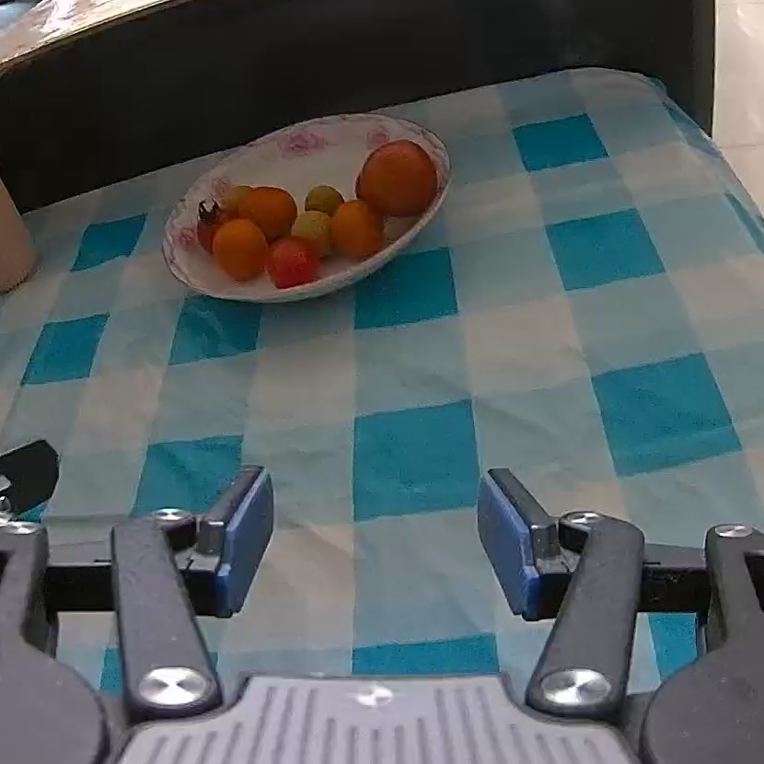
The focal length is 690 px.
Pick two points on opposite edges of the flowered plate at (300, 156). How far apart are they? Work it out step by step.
Real size ~ 18.1 cm
Opposite edges: (168, 265), (448, 155)
Apparent size = sqrt((448 - 168)**2 + (265 - 155)**2) = 301 px
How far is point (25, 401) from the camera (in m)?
0.387
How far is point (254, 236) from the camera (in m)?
0.395
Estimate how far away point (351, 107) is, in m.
0.508
